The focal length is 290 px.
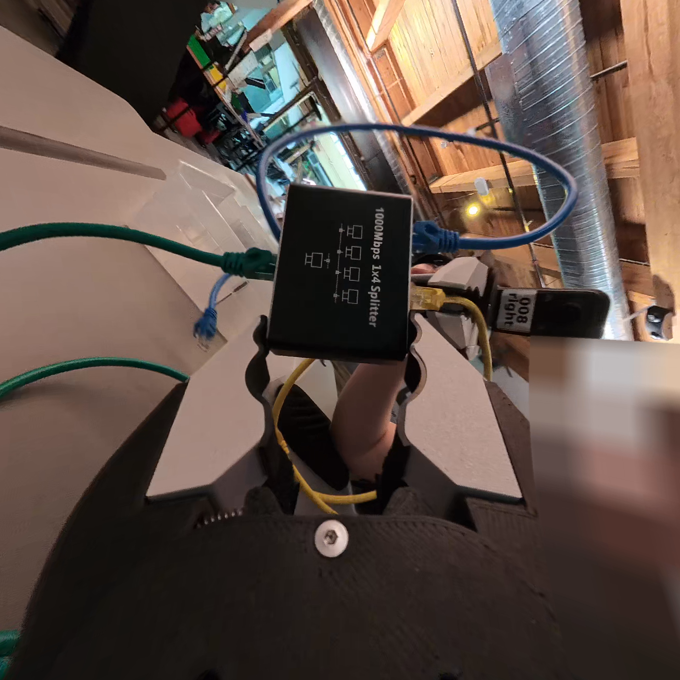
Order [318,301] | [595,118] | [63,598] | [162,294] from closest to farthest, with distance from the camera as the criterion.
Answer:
[63,598] → [318,301] → [162,294] → [595,118]

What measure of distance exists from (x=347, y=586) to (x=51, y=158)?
44.4 cm

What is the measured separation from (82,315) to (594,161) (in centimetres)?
300.0

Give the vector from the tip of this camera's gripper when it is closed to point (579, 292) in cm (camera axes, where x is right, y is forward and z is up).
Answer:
(19.8, 8.2, 2.5)

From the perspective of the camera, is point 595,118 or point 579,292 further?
point 595,118

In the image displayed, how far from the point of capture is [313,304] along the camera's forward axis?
0.124 meters

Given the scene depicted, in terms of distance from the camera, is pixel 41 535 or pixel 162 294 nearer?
pixel 41 535

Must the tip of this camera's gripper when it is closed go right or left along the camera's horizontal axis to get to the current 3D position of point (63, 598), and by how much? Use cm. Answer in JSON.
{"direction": "left", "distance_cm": 4.5}

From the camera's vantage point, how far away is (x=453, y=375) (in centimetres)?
9.2

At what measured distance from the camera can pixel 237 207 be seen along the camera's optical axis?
0.509 meters

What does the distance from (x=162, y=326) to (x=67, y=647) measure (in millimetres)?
302

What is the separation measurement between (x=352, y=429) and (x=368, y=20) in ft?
23.147

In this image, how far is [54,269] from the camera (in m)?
0.223

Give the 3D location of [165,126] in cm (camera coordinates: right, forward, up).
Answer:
(-181.5, 297.5, 222.2)

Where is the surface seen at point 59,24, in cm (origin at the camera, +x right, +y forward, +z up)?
(-223.5, 227.2, 250.8)

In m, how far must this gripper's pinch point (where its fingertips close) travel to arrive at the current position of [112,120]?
0.594

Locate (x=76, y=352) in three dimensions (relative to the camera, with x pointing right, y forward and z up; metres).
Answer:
(-0.187, 0.202, -0.009)

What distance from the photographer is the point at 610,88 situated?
2358 millimetres

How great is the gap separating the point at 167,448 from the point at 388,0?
5.582m

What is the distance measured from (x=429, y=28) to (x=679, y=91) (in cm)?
363.8

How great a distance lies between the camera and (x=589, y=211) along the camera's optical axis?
2.231 m

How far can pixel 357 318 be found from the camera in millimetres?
124

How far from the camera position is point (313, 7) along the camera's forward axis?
16.012ft

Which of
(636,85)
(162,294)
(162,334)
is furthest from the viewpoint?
(636,85)

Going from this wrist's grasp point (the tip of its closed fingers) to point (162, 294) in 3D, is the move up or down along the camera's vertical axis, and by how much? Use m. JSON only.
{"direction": "up", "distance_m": 0.037}

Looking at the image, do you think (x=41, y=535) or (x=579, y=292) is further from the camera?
(x=579, y=292)

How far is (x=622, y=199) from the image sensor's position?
9.102 feet
